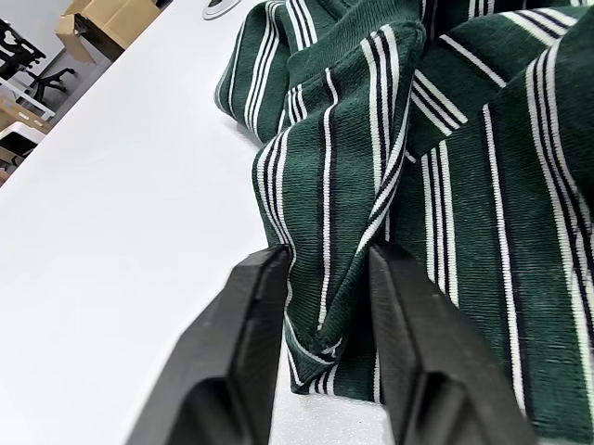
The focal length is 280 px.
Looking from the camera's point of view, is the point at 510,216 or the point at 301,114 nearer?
the point at 510,216

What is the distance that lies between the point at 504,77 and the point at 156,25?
0.447 meters

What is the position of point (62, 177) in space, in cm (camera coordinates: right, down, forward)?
(-25.9, -6.4, 29.6)

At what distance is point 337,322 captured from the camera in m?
0.093

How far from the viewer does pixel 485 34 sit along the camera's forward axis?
102mm

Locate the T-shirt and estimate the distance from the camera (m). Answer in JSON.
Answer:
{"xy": [329, 279], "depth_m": 0.096}

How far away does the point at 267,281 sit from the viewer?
7.5 cm

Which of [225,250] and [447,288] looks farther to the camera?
[225,250]

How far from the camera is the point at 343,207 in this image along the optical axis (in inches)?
3.79

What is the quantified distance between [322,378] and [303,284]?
0.034 m

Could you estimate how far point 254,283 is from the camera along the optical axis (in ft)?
0.234

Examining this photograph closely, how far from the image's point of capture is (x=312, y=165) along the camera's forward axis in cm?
10.3

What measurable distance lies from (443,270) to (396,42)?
0.075 meters

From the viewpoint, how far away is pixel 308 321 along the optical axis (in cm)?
9.7

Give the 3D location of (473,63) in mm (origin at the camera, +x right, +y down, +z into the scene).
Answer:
(62, -65, 105)

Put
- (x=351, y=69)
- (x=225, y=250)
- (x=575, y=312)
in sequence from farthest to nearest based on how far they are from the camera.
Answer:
(x=225, y=250) > (x=351, y=69) > (x=575, y=312)

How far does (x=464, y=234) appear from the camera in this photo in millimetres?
95

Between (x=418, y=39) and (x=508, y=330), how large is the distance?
0.092m
